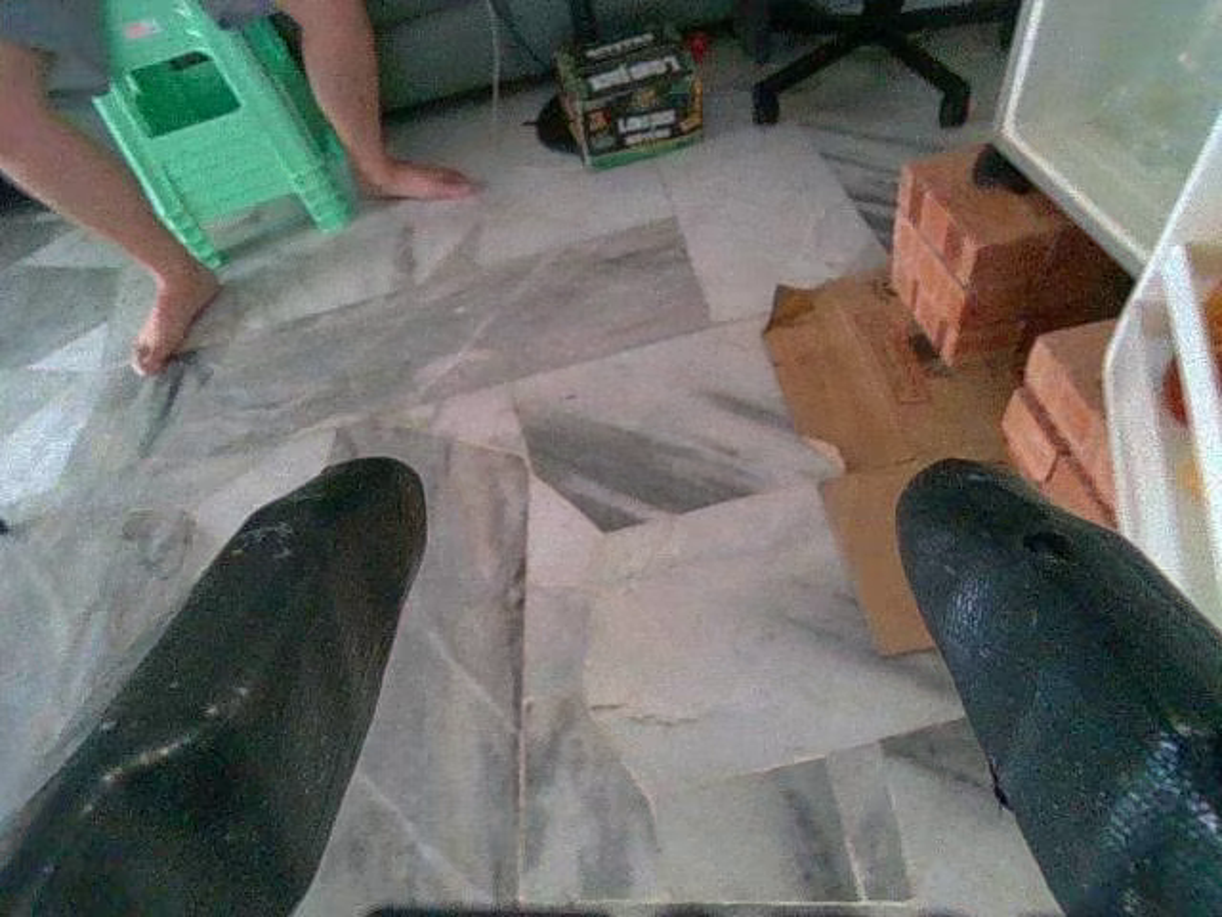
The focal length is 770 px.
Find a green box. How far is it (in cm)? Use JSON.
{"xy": [631, 90], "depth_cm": 134.0}
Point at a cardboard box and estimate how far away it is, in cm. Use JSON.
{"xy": [867, 390], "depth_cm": 99.2}
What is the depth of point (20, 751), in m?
0.90
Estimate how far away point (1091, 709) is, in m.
0.06
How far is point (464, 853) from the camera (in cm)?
75.2
